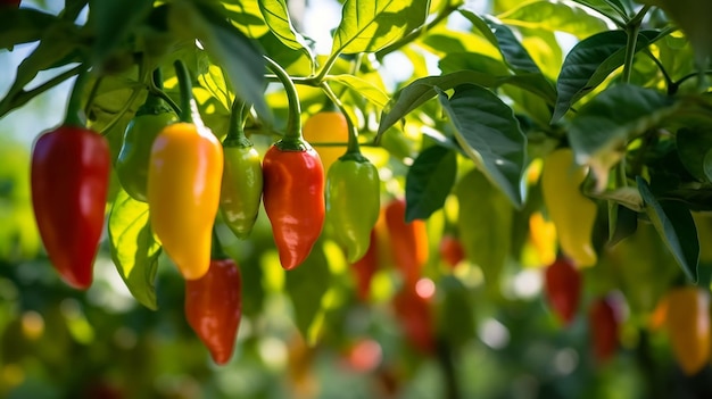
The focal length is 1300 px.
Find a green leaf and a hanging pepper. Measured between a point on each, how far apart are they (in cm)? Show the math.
Green leaf: at (489, 136), depth ≈ 53.2 cm
Hanging pepper: at (72, 193), depth ≈ 50.2 cm
Offset in the image plane ≈ 16.6 cm
Depth offset = 53.2 - 50.2 = 3.0 cm
Distance = √(offset in the image plane² + depth offset²) = √(16.6² + 3.0²) = 16.9 cm
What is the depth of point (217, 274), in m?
0.68
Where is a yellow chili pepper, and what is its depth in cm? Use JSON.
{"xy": [569, 206], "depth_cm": 63.1}
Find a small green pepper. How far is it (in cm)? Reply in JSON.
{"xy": [240, 179], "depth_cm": 56.1}
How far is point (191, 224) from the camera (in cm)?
51.2
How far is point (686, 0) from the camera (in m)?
0.48
